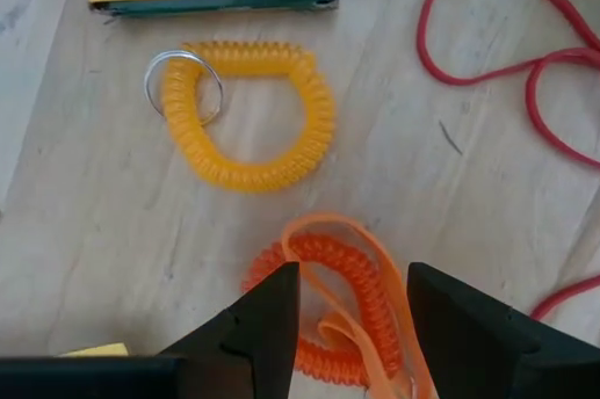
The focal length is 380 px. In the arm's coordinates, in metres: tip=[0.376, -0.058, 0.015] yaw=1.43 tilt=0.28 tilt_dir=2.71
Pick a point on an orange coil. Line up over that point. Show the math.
Orange coil: pixel (334, 367)
Spot straight below the gripper: (350, 266)
Error right in the image ~ -0.006 m
Error up in the image ~ -0.032 m
Image right, in the arm's axes = (cos(yaw), sin(yaw)) = (cos(1.43), sin(1.43)) = (0.140, 0.990)
Image up, in the arm's axes = (-sin(yaw), cos(yaw)) = (-0.990, 0.140)
Move = error right * image right + error up * image up = -0.006 * (0.140, 0.990) + (-0.032) * (-0.990, 0.140) = (0.031, -0.010) m
Target = tip + move = (0.376, -0.058) + (0.031, -0.010) = (0.407, -0.068) m
Distance to move = sqrt(0.031**2 + (-0.010)**2) = 0.033 m
Lined up before moving (within 0.02 m)? 0.033 >= 0.02, so no
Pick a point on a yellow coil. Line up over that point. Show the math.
Yellow coil: pixel (239, 59)
Spot straight below the gripper: (350, 266)
Error right in the image ~ -0.033 m
Error up in the image ~ 0.065 m
Image right, in the arm's axes = (cos(yaw), sin(yaw)) = (cos(1.43), sin(1.43)) = (0.140, 0.990)
Image up, in the arm's axes = (-sin(yaw), cos(yaw)) = (-0.990, 0.140)
Move = error right * image right + error up * image up = -0.033 * (0.140, 0.990) + 0.065 * (-0.990, 0.140) = (-0.069, -0.024) m
Target = tip + move = (0.376, -0.058) + (-0.069, -0.024) = (0.307, -0.082) m
Distance to move = sqrt((-0.069)**2 + (-0.024)**2) = 0.073 m
Lined up before moving (within 0.02 m)? 0.073 >= 0.02, so no
